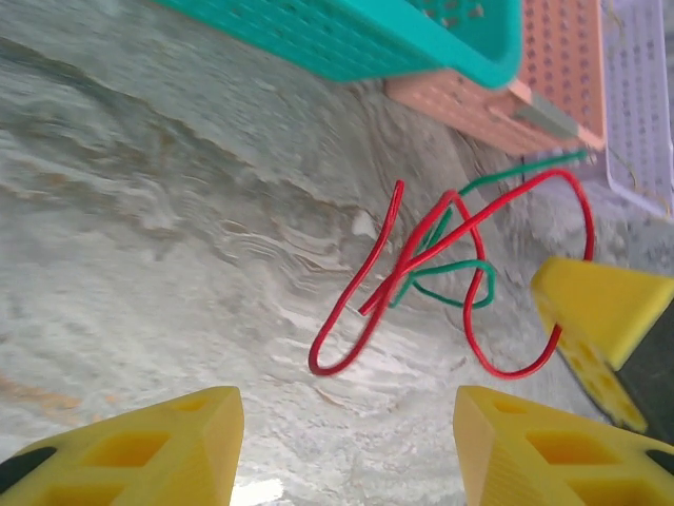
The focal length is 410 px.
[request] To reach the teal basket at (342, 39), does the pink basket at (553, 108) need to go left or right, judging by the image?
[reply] left
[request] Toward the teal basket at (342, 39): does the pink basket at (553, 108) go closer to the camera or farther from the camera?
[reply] closer
